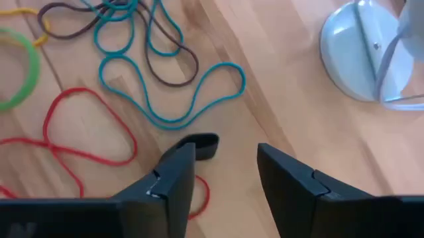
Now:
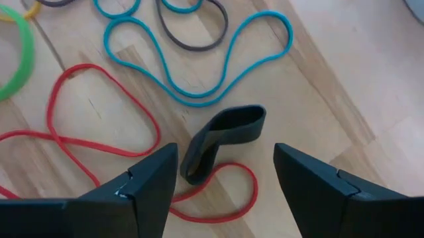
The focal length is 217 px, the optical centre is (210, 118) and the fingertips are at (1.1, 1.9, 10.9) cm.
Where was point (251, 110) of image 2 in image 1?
[209, 136]
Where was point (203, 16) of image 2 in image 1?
[180, 61]
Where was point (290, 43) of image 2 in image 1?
[243, 88]
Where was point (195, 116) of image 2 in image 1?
[165, 138]
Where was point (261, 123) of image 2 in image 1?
[215, 147]
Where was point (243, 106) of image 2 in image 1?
[203, 133]
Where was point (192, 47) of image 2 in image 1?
[169, 83]
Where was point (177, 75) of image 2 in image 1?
[155, 104]
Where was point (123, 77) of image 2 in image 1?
[111, 101]
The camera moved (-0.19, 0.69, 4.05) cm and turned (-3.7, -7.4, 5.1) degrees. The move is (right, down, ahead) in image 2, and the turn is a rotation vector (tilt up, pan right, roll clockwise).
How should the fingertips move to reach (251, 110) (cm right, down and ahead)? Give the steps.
In image 1: (209, 136)
Lens distortion: small
With the camera's turn undone = (209, 136) rotated by (3.7, 7.4, -5.1) degrees = (238, 121)
Shift in x = 238 - 251 = -13 px
Pixels from centre = 238 - 210 = 28 px
Depth = (focal length * move right - pixels from centre * move ahead) / shift = (217 * (-0.19) - 28 * 4.05) / (-13) = (-41.23 - 113.4) / (-13) = -154.63 / (-13) = 11.9 cm
Right of the camera = (x - centre x) * depth / focal length = (251 - 210) * 11.9 / 217 = 2.2 cm
Down from the camera = (y - centre y) * depth / focal length = (110 - 118) * 11.9 / 217 = -0.4 cm
Offset = (right, down, depth) - fingertips = (2.2, -0.4, 11.9) - (1.1, 1.9, 10.9) = (1.1, -2.3, 1.0) cm
Is that point where the fingertips would close? no
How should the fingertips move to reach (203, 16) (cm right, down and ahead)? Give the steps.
In image 1: (180, 61)
Lens distortion: small
With the camera's turn undone = (180, 61) rotated by (3.7, 7.4, -5.1) degrees = (202, 48)
Shift in y = 48 - 16 = 32 px
Pixels from centre = 48 - 118 = -70 px
Depth = (focal length * move down - pixels from centre * move ahead) / shift = (217 * 0.69 - (-70) * 4.05) / 32 = (149.73 - (-283.5)) / 32 = 433.23 / 32 = 13.5 cm
Right of the camera = (x - centre x) * depth / focal length = (203 - 210) * 13.5 / 217 = -0.4 cm
Down from the camera = (y - centre y) * depth / focal length = (16 - 118) * 13.5 / 217 = -6.3 cm
Offset = (right, down, depth) - fingertips = (-0.4, -6.3, 13.5) - (1.1, 1.9, 10.9) = (-1.5, -8.2, 2.6) cm
Is that point where the fingertips would close? no
